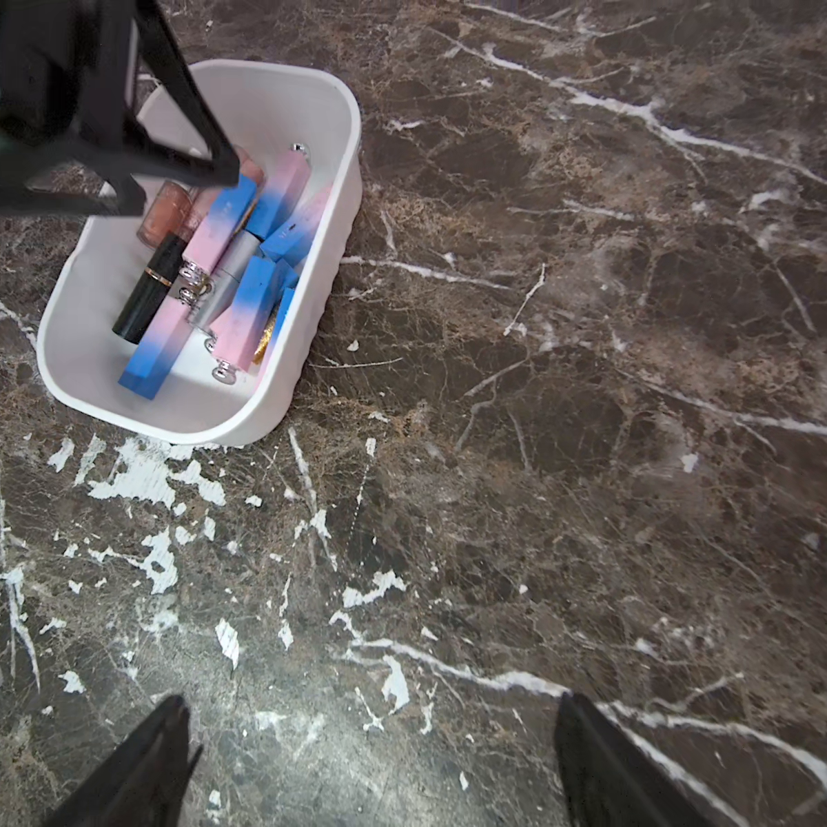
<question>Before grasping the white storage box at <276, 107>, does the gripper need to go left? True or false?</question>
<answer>True</answer>
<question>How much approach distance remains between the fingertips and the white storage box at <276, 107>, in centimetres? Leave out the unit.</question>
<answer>33.6</answer>
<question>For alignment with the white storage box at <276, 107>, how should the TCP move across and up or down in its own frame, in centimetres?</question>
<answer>7.2 to the left / 12.4 up</answer>
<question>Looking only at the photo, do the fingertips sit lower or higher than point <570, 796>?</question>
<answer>Higher</answer>
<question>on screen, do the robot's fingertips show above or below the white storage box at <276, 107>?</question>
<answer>Below</answer>
